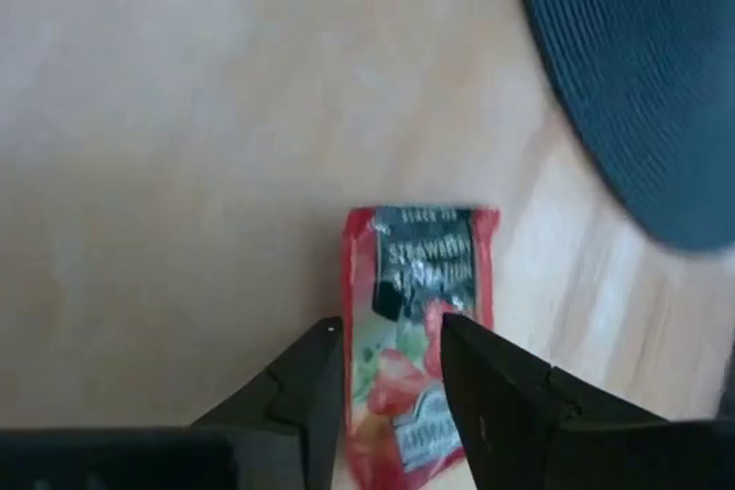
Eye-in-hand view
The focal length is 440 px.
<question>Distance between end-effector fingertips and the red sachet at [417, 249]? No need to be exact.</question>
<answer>2 cm</answer>
